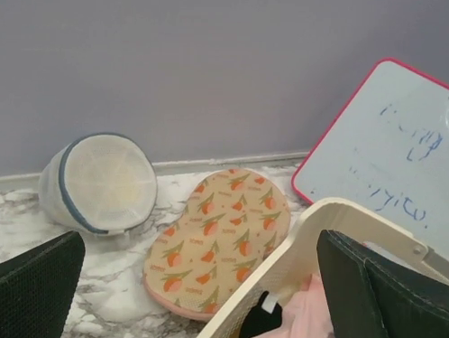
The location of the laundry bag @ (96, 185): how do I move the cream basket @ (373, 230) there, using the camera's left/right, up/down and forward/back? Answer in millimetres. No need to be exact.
386mm left, 58mm up and 103mm forward
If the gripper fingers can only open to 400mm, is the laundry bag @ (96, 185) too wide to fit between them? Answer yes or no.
no
